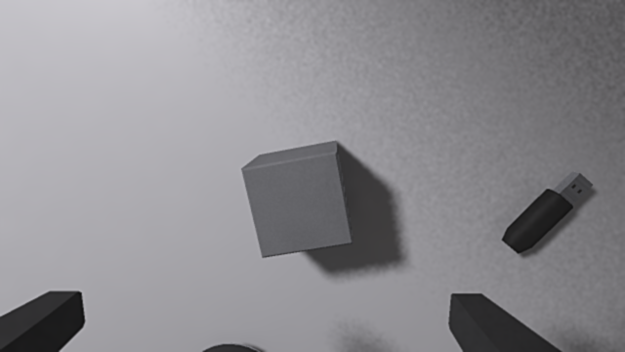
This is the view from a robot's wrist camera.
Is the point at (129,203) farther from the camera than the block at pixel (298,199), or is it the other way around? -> the point at (129,203)
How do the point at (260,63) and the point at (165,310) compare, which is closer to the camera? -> the point at (260,63)
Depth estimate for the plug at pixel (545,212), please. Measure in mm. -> 159mm
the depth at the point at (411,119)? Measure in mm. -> 164mm
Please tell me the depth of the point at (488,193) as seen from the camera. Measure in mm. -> 169mm
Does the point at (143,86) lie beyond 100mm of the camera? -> yes
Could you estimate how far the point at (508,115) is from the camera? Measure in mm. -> 161mm
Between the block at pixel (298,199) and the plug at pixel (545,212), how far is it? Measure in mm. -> 109mm
